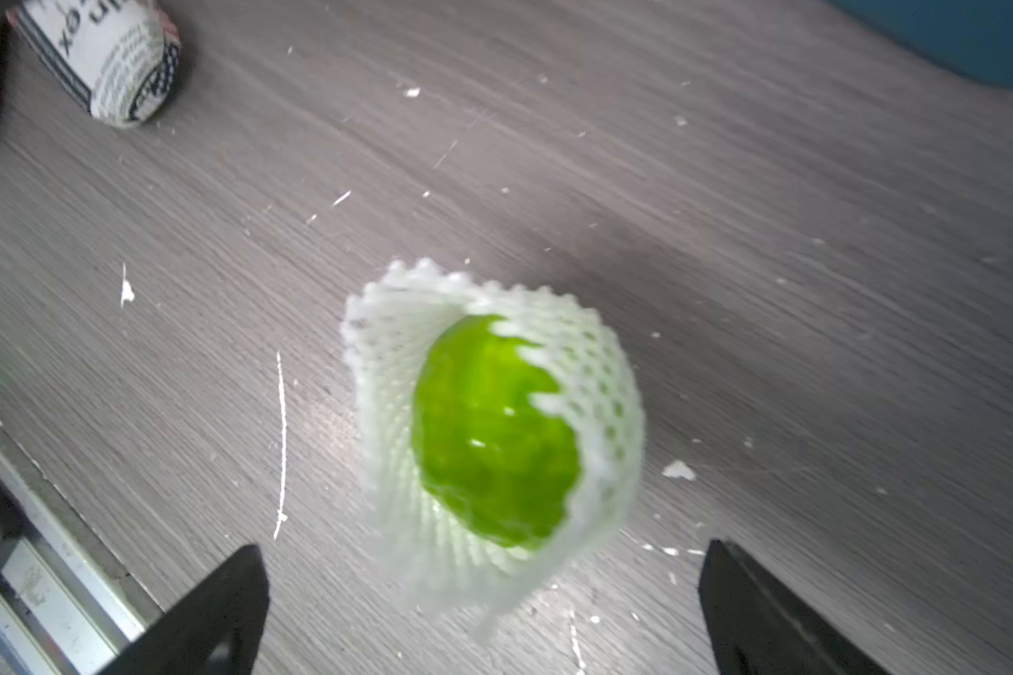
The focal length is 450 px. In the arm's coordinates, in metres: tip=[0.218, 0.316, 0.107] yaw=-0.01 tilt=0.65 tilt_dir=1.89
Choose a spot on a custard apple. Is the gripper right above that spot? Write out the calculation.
Custard apple: at (493, 431)
Spot straight below the gripper: (552, 475)
Error right in the picture ~ -0.005 m
Error up in the picture ~ 0.023 m
Picture right, in the arm's axes = (cos(yaw), sin(yaw)) = (cos(-0.01), sin(-0.01)) = (1.000, -0.010)
Picture up, in the arm's axes = (-sin(yaw), cos(yaw)) = (0.010, 1.000)
Move = error right * picture right + error up * picture up = -0.005 * (1.000, -0.010) + 0.023 * (0.010, 1.000) = (-0.005, 0.023) m
Goal = tip + move = (0.218, 0.316) + (-0.005, 0.023) = (0.213, 0.339) m
Distance to move = sqrt((-0.005)**2 + 0.023**2) = 0.024 m
Lined up (within 0.02 m)? 0.024 >= 0.02, so no
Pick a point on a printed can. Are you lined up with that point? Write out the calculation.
Printed can: at (102, 58)
Spot straight below the gripper: (552, 475)
Error right in the picture ~ -0.196 m
Error up in the picture ~ 0.167 m
Picture right, in the arm's axes = (cos(yaw), sin(yaw)) = (cos(-0.01), sin(-0.01)) = (1.000, -0.010)
Picture up, in the arm's axes = (-sin(yaw), cos(yaw)) = (0.010, 1.000)
Move = error right * picture right + error up * picture up = -0.196 * (1.000, -0.010) + 0.167 * (0.010, 1.000) = (-0.194, 0.169) m
Goal = tip + move = (0.218, 0.316) + (-0.194, 0.169) = (0.024, 0.485) m
Distance to move = sqrt((-0.194)**2 + 0.169**2) = 0.257 m
Lined up (within 0.02 m)? 0.257 >= 0.02, so no
